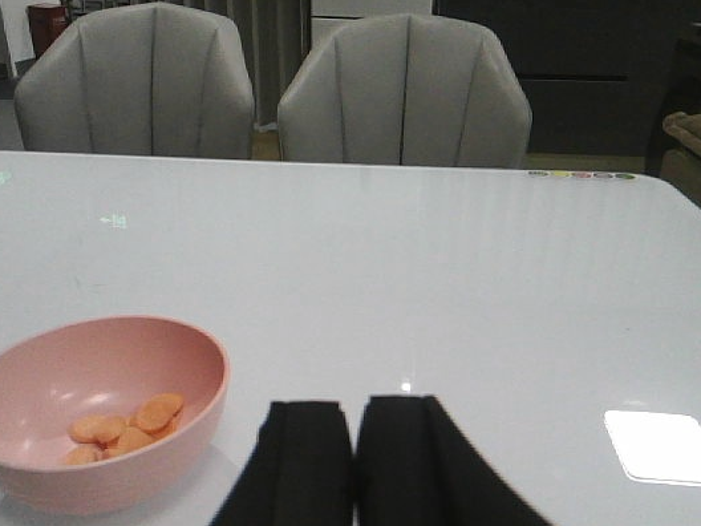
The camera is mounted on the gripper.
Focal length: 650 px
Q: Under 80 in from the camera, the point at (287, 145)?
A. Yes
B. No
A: A. Yes
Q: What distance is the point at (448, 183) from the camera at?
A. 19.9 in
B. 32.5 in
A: B. 32.5 in
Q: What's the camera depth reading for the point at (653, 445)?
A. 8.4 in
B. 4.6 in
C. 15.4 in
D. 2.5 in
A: C. 15.4 in
